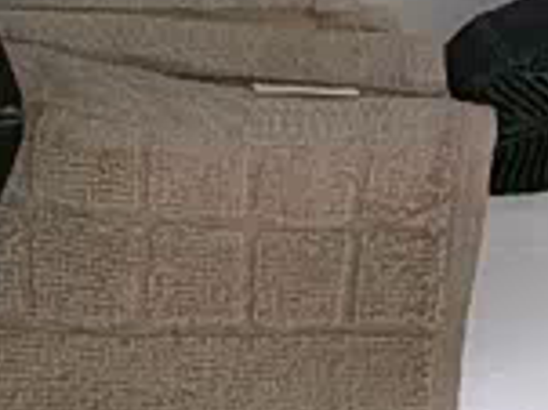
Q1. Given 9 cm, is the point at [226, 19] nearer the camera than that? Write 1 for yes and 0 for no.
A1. 0

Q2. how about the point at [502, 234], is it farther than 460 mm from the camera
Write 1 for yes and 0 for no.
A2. 0

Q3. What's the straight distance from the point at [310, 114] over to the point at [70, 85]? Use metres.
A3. 0.066 m

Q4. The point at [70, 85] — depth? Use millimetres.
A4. 207 mm

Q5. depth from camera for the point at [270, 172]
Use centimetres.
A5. 22.5 cm

